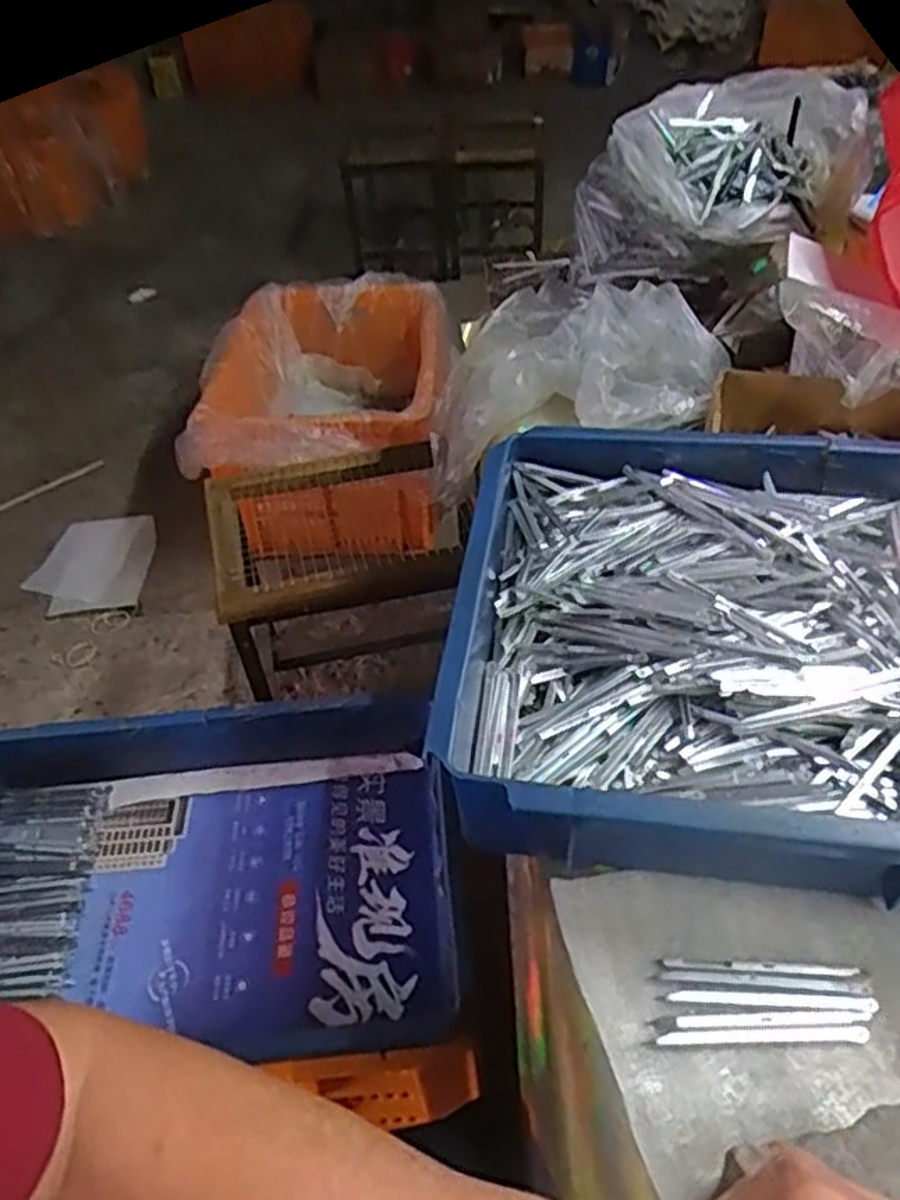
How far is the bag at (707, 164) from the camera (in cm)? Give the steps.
Edges: (573, 204), (875, 152)
Actual size ≈ 26.7 cm
Size in the image = √((875 − 573)² + (204 − 152)²) = 306 px
Focal length ≈ 840 px
Distance from the camera = focal length × actual size ÷ size in the image = 840 × 26.7 ÷ 306 = 73.3 cm
